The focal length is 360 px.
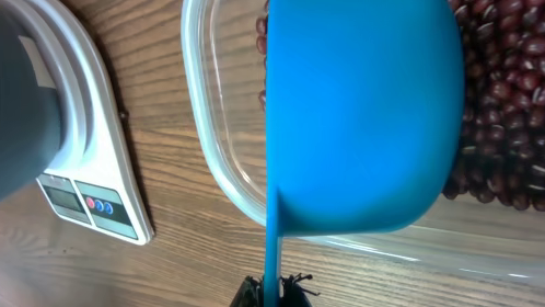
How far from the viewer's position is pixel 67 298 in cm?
51.5

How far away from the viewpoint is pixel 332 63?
89mm

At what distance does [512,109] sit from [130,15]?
0.240 m

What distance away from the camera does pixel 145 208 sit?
1.069 ft

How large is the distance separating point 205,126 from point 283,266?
0.481 ft

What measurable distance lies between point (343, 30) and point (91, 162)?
276mm

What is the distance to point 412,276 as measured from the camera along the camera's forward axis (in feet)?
0.666

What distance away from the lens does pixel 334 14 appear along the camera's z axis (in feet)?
0.301

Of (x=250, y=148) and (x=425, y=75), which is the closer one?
(x=425, y=75)

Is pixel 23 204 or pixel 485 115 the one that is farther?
pixel 23 204

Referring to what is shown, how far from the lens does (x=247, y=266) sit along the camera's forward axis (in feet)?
0.909

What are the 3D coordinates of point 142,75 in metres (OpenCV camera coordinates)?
(-0.096, -0.058, 0.268)

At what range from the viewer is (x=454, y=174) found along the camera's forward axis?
0.133m

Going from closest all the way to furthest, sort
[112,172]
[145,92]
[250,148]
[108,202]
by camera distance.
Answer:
[250,148]
[145,92]
[112,172]
[108,202]

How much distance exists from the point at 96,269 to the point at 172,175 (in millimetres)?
225

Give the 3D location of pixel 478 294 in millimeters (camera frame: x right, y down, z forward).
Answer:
(112, 76, 185)

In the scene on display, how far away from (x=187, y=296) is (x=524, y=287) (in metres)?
0.278

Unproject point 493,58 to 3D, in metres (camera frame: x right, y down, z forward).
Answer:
(0.078, -0.033, 0.124)

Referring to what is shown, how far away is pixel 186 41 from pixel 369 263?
164 mm

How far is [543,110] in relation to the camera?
11.3 centimetres

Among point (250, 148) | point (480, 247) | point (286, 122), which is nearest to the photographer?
point (286, 122)

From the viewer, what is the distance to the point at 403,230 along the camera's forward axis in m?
0.197
